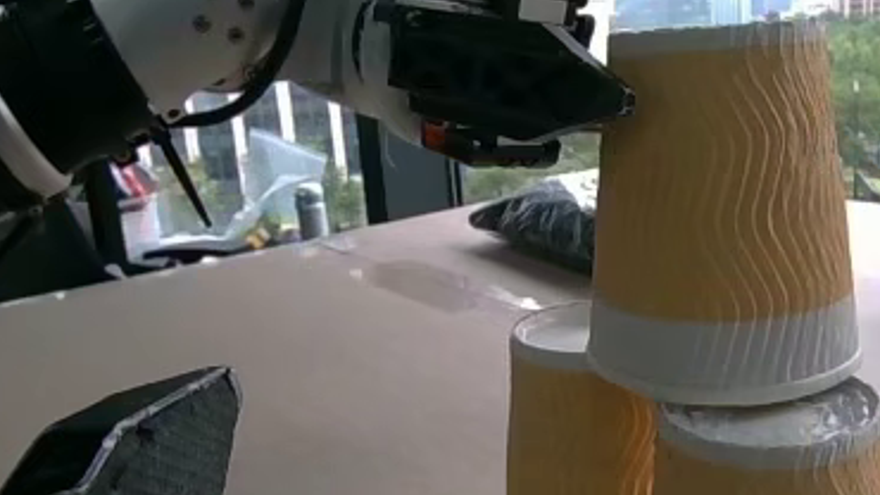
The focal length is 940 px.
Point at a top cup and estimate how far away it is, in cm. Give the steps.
Location: (721, 277)
Edges: (723, 29), (723, 403)
Span in pixels = 403 - 29 = 374 px
Real span ~ 8.2 cm
Distance = focal length * real span / span in pixels = 940 * 8.2 / 374 = 20.6 cm
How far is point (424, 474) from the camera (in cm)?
37.3
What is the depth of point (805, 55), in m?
0.204
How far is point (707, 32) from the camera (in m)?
0.202
